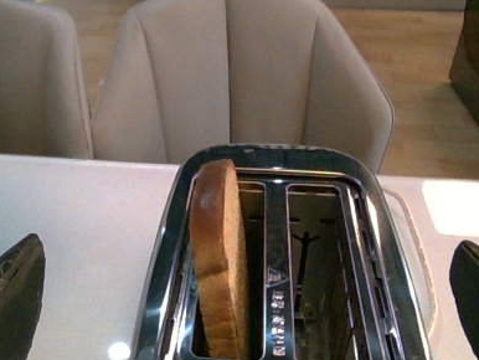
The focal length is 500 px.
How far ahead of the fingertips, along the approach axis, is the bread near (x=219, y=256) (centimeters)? 11.4 cm
